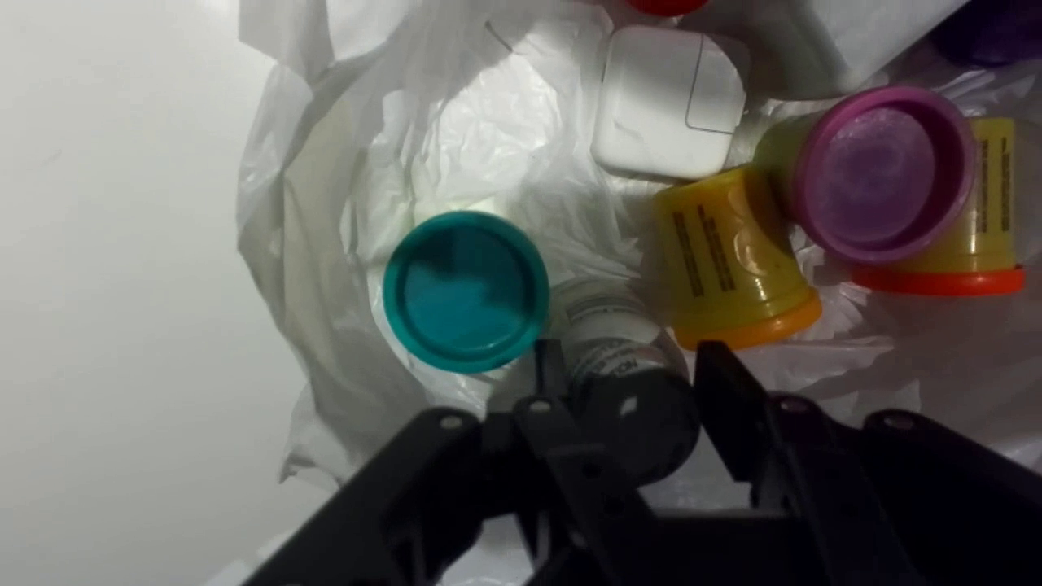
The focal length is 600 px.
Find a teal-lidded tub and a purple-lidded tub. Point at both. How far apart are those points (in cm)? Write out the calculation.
Teal-lidded tub: at (465, 290), depth ≈ 18.5 cm
Purple-lidded tub: at (888, 174), depth ≈ 17.7 cm
Gap in the image plane ≈ 13.1 cm
Depth gap = 18.5 - 17.7 = 0.8 cm
Straight-line distance = sqrt(gap in the image plane^2 + depth gap^2) = sqrt(13.1^2 + 0.8^2) = 13.1 cm
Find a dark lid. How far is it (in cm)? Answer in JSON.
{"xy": [638, 430], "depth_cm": 15.6}
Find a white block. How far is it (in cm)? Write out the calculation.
Pixel: (667, 102)
Edges: (660, 177), (683, 31)
Size in pixels = sqrt((683 - 660)^2 + (177 - 31)^2) = 148 px
Real size ≈ 4.5 cm
Distance from the camera = focal length * real size / size in pixels = 600 * 4.5 / 148 = 18.2 cm
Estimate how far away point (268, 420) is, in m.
0.258
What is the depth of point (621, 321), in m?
0.182
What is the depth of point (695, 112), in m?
0.190
